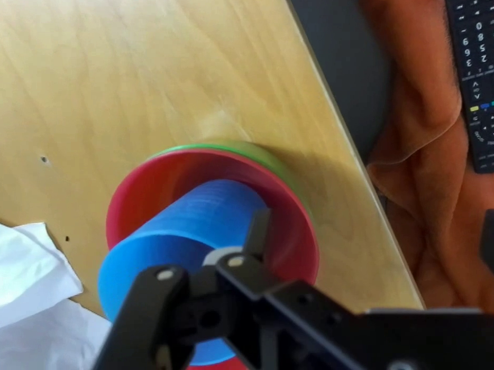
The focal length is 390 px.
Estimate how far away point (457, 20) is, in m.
0.37
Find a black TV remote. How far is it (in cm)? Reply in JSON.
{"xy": [486, 147], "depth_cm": 41.1}
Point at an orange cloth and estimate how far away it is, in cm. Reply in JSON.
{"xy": [441, 196], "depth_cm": 43.2}
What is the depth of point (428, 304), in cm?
53.5
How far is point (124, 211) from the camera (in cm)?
20.8
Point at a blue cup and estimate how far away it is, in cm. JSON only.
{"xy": [201, 225], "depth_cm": 17.1}
